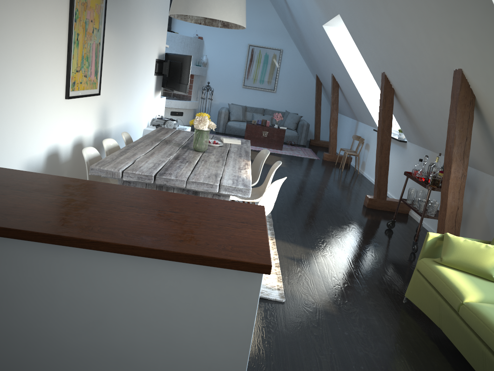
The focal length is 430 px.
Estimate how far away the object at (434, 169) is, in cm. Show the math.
Endpoints: (439, 154), (430, 185)
Physical size ~ 35.4 cm
Apparent size = sqrt((439 - 430)**2 + (185 - 154)**2) = 32 px
Distance = focal length * physical size / apparent size = 430 * 35.4 / 32 = 475.7 cm
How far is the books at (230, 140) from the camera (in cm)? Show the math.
Endpoints: (220, 139), (241, 142)
Physical size ~ 23.4 cm
Apparent size = sqrt((241 - 220)**2 + (142 - 139)**2) = 21 px
Distance = focal length * physical size / apparent size = 430 * 23.4 / 21 = 479.1 cm
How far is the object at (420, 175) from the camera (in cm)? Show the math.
Endpoints: (411, 174), (426, 174)
Physical size ~ 17.2 cm
Apparent size = 426 - 411 = 15 px
Distance = focal length * physical size / apparent size = 430 * 17.2 / 15 = 493.1 cm
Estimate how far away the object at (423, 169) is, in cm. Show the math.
Endpoints: (428, 156), (417, 178)
Physical size ~ 28.0 cm
Apparent size = sqrt((428 - 417)**2 + (178 - 156)**2) = 25 px
Distance = focal length * physical size / apparent size = 430 * 28.0 / 25 = 481.6 cm
